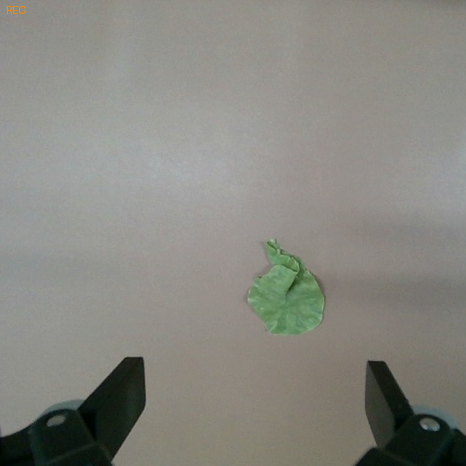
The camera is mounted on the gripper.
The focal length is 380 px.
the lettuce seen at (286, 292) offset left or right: 2.0 cm right.
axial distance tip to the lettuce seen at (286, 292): 39.1 cm.
